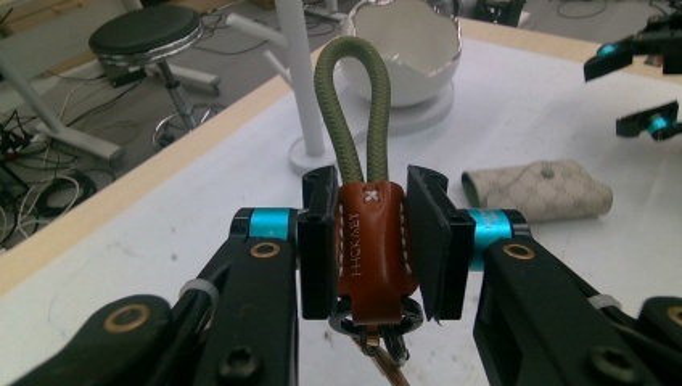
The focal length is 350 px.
Prompt: What distance separates the patterned pouch from the camera?
Response: 29.2 cm.

Prompt: the patterned pouch, width
Response: 5.2 cm.

